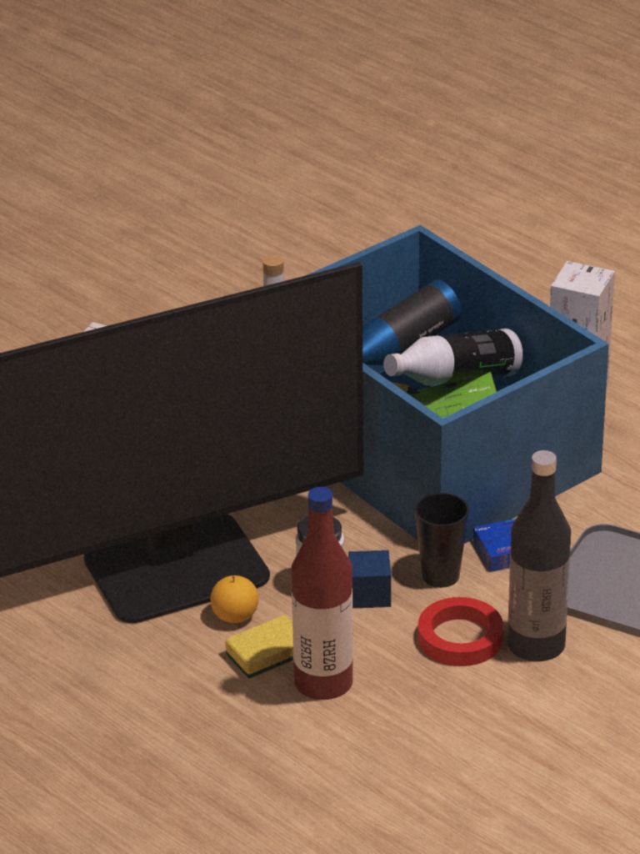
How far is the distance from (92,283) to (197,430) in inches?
30.01

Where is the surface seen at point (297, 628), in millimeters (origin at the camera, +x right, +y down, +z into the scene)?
(-29, 253, 3427)

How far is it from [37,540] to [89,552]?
83 mm

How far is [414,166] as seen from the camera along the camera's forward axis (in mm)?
4545

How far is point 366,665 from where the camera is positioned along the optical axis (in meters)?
3.528

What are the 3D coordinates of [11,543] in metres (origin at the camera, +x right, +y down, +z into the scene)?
(-0.401, 0.151, 3.543)

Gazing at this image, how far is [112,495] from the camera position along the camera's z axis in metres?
3.571

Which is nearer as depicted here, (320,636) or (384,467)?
(320,636)

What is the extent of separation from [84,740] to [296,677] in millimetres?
282

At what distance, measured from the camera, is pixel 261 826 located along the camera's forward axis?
10.802ft

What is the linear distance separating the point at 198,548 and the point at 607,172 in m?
1.188

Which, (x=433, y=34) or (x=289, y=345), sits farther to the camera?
(x=433, y=34)

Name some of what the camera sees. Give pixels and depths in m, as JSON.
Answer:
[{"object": "sponge", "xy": [262, 646], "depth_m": 3.521}]

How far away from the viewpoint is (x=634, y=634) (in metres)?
3.566

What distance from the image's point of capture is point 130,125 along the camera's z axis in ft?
15.318

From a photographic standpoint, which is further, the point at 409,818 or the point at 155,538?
the point at 155,538

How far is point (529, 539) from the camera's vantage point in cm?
342.1

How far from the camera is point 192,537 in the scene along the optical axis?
3732mm
